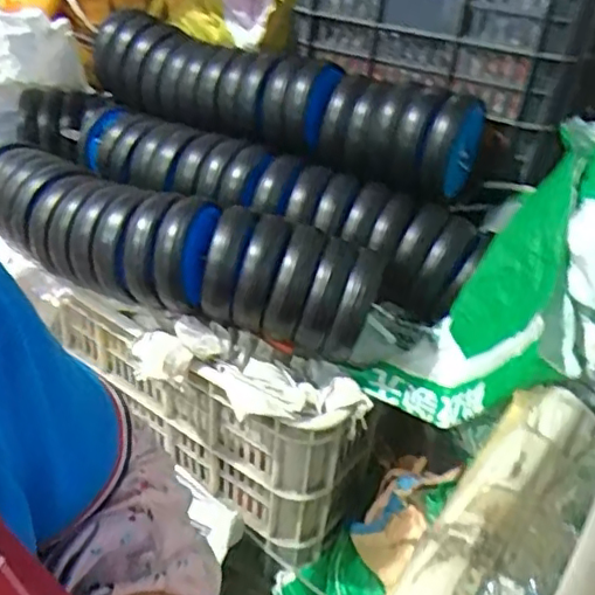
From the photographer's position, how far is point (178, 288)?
0.760 meters

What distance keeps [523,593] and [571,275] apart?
32.4 centimetres

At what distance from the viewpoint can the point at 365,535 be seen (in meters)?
0.876

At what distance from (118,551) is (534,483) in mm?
357

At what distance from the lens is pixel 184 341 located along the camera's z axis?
0.795 metres

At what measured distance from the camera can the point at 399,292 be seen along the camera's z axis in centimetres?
87.8

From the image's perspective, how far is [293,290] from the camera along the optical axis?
2.458ft

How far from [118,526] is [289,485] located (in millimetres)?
486

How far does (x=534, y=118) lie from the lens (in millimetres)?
885

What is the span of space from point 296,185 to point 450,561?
0.540 meters

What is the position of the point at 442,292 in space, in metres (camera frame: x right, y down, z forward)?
(0.179, -0.006, 0.853)

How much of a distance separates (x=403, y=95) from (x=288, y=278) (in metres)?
0.311

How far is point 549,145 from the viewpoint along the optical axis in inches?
34.75

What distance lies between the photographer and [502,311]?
0.749 meters

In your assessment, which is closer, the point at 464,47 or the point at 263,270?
the point at 263,270

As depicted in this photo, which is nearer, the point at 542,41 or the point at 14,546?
the point at 14,546

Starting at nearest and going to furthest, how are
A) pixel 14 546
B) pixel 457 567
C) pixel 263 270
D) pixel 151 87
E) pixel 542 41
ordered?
pixel 14 546 → pixel 457 567 → pixel 263 270 → pixel 542 41 → pixel 151 87

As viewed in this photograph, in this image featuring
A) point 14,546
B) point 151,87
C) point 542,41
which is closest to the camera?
point 14,546

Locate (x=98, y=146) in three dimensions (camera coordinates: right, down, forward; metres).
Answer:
(-0.299, -0.227, 1.034)

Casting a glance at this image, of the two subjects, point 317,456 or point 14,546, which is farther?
point 317,456

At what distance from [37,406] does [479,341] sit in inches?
22.62

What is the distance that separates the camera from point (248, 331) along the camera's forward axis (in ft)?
2.624

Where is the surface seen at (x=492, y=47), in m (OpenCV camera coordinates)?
(0.255, -0.327, 0.912)
